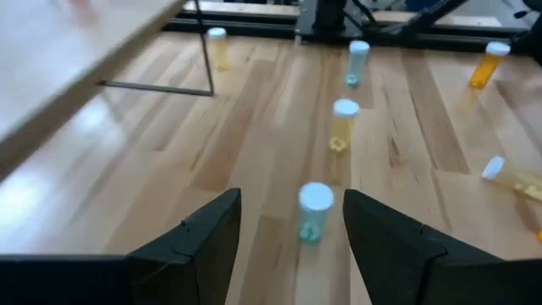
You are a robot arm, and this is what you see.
Operator: Is the white cap at (315, 193) narrow enough for a parallel gripper with a 60 mm stroke?
Robot: yes
Operator: which direction does the white cap at (315, 193) need to be dragged to reach the yellow bottle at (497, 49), right or left?
Robot: right
Operator: To reach the yellow bottle, which vertical direction in the picture must the white cap at (315, 193) travel?
Robot: up
